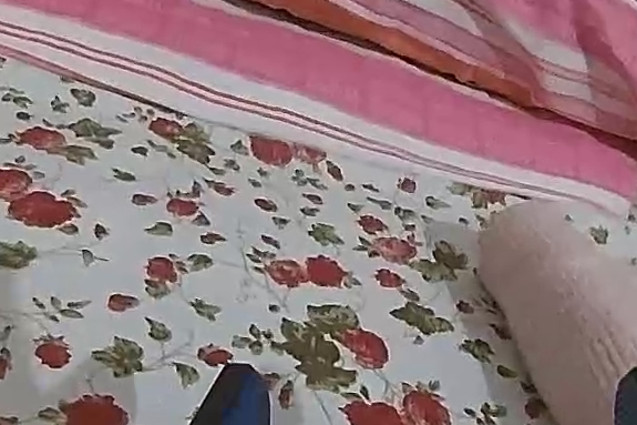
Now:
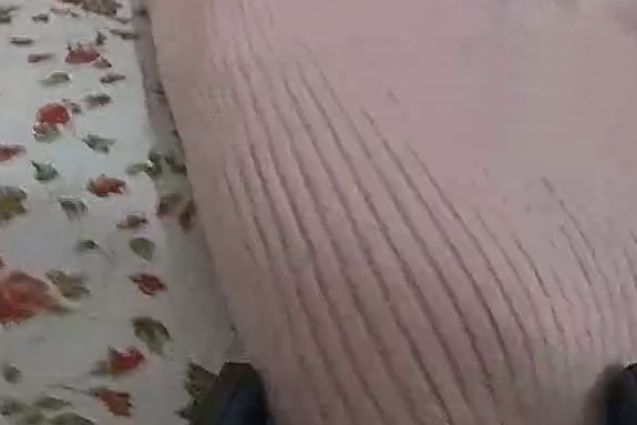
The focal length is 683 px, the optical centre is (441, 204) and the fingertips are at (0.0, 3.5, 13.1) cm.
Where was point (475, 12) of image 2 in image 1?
[515, 217]
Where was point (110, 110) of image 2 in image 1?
[212, 274]
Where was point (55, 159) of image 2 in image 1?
[167, 318]
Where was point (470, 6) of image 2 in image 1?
[511, 210]
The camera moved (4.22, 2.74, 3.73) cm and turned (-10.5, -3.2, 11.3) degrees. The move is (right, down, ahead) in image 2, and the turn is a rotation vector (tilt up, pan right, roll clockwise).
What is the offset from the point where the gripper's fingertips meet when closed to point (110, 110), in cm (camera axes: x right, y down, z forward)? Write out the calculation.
Same point in image 1: (212, 274)
Lens distortion: too large to triangulate
Depth ≈ 20.5 cm
Right of the camera ≈ -10.9 cm
Down from the camera ≈ -3.1 cm
Offset = (right, down, depth) - fingertips = (-10.9, -3.1, 20.5) - (0.0, 3.5, 13.1) = (-10.9, -6.6, 7.4) cm
If I closed now, would that point be between the fingertips? no
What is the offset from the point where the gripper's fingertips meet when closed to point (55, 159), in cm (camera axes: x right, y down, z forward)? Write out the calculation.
Same point in image 1: (167, 318)
Lens distortion: too large to triangulate
Depth ≈ 17.9 cm
Right of the camera ≈ -11.4 cm
Down from the camera ≈ -1.3 cm
Offset = (right, down, depth) - fingertips = (-11.4, -1.3, 17.9) - (0.0, 3.5, 13.1) = (-11.4, -4.8, 4.8) cm
If I closed now, would that point be between the fingertips? no
